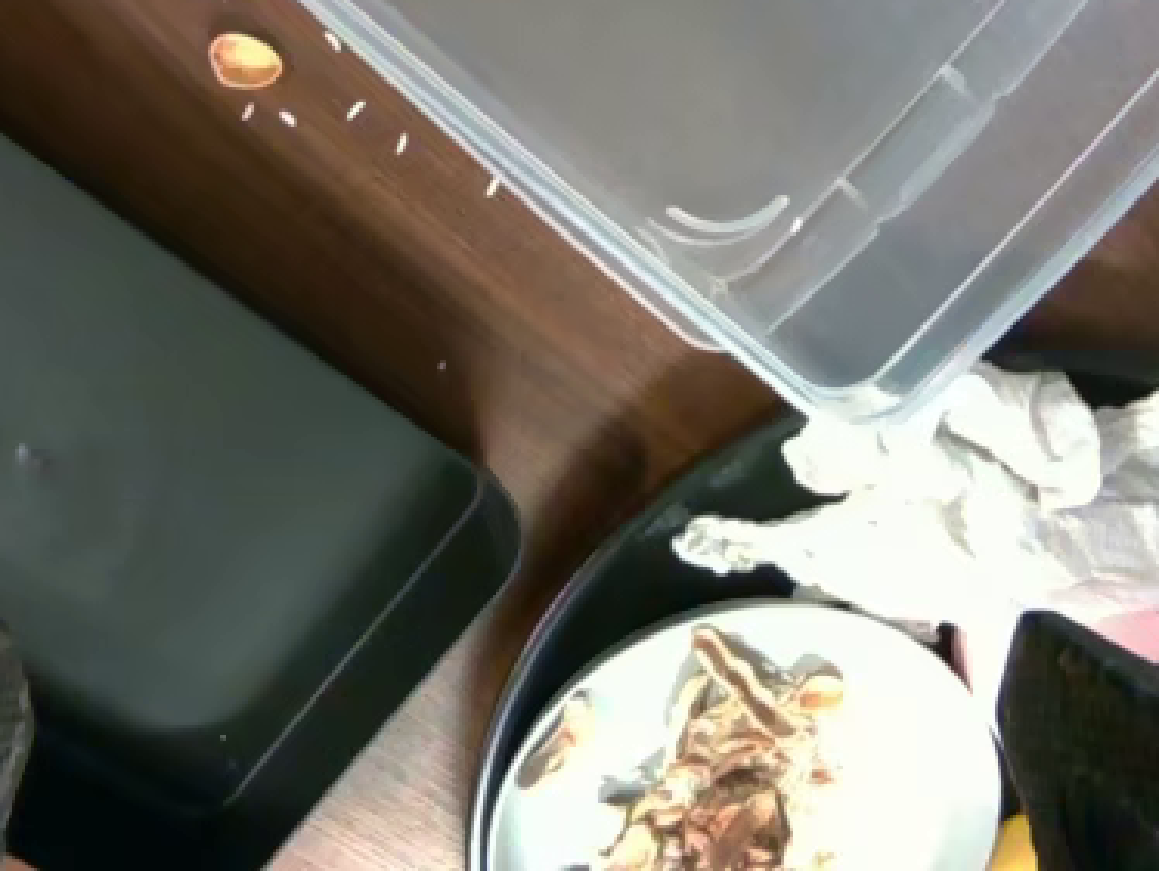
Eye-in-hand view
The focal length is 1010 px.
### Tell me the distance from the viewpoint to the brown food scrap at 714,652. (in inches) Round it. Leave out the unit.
14

